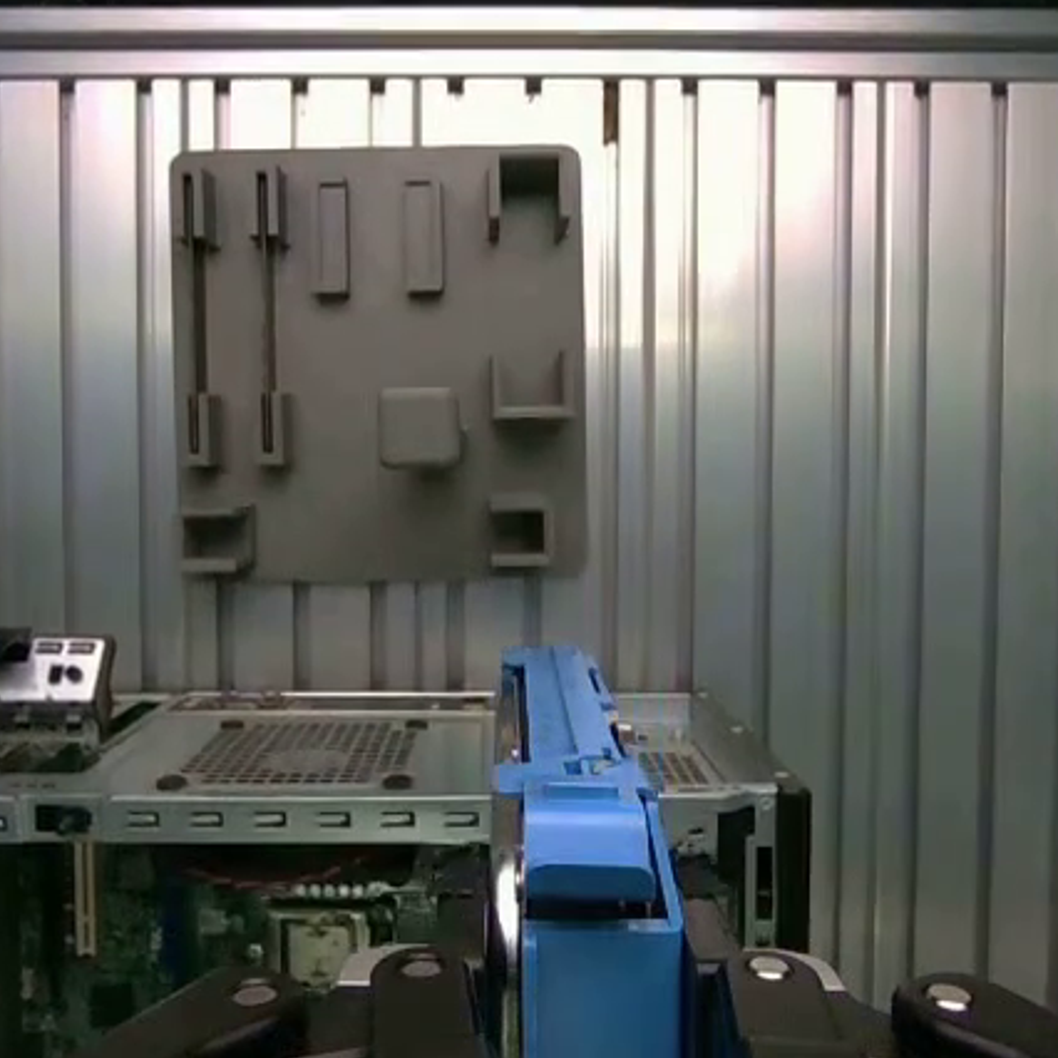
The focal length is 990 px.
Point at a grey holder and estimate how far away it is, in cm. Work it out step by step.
Pixel: (381, 301)
Edges: (375, 149), (384, 578)
Span in pixels = sqrt((384 - 375)**2 + (578 - 149)**2) = 429 px
True span ~ 21.5 cm
Depth = focal length * true span / span in pixels = 990 * 21.5 / 429 = 49.6 cm
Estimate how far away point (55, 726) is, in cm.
38.0
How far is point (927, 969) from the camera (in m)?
0.513
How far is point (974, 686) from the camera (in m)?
0.508
